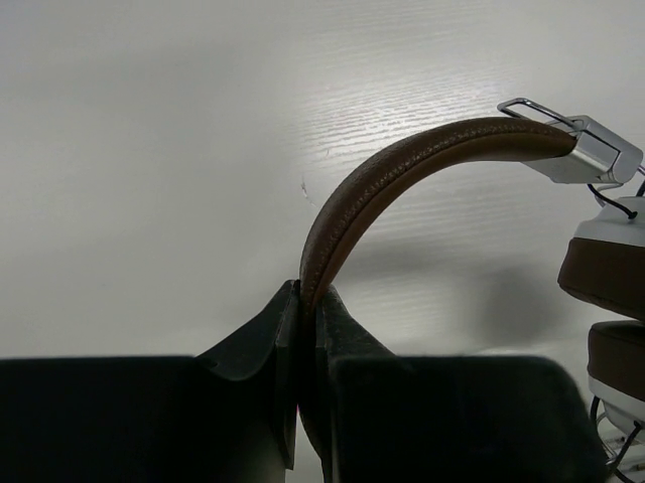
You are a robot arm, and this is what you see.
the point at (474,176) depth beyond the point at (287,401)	16.4 cm
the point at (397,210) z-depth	25.0 cm
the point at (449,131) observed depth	12.0 cm
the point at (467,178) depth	25.3 cm
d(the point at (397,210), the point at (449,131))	13.1 cm
